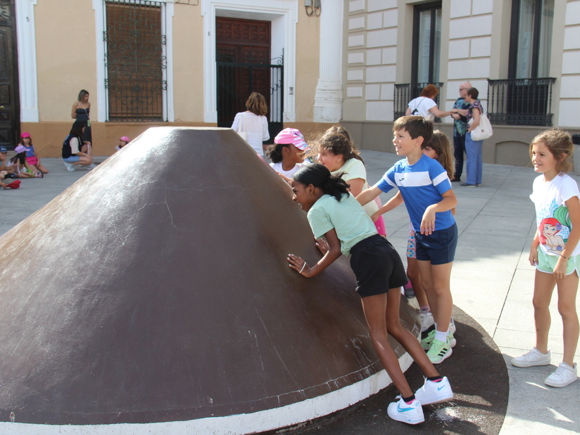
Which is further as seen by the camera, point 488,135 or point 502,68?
point 502,68

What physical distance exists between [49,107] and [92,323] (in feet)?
40.7

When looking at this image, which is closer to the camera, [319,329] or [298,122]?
[319,329]

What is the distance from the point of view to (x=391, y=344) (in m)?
3.22

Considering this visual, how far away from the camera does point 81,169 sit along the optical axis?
12159mm

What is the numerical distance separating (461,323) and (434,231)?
108cm

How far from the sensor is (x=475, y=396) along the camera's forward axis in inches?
121

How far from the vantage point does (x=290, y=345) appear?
2785 millimetres

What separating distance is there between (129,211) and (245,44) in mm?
14503

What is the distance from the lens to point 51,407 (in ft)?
8.04

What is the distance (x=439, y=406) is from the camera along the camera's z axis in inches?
117

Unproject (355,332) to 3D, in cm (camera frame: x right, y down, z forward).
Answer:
(34, 59, 307)

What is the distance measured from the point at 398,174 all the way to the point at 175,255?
4.41 ft

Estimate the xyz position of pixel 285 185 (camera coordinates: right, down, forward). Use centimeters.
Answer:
(-3, -20, 367)

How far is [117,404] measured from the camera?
2452 mm

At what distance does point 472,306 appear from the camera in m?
4.47

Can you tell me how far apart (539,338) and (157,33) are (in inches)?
532

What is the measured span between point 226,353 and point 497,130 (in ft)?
39.8

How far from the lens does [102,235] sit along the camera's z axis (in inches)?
118

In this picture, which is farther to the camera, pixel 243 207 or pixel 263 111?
pixel 263 111

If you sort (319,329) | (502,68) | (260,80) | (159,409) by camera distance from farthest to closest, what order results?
(260,80), (502,68), (319,329), (159,409)

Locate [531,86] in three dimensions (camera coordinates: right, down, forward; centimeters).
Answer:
(526, -286, 1298)

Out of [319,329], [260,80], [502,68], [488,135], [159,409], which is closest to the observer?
[159,409]
